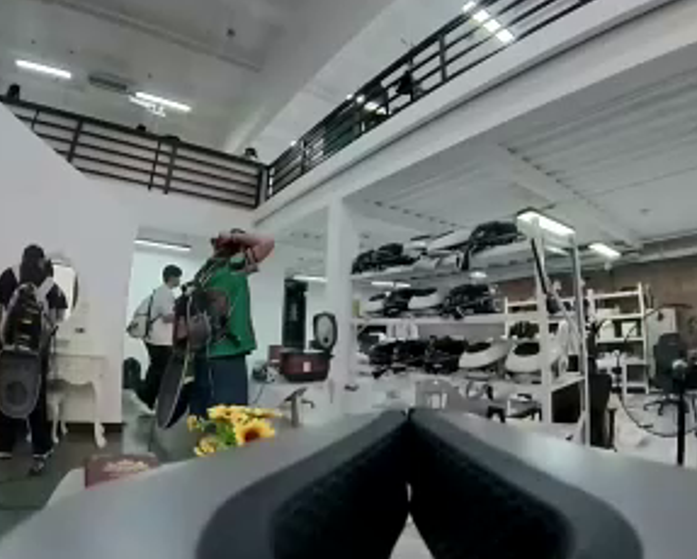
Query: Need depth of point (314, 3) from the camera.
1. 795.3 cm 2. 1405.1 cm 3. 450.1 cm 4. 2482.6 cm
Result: 3
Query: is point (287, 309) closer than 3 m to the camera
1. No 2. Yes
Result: 1
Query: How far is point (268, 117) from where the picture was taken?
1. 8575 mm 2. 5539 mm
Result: 2
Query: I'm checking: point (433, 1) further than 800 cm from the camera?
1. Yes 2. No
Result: 2
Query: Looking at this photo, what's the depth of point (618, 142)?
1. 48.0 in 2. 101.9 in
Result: 2
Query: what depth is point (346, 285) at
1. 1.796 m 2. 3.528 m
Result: 2
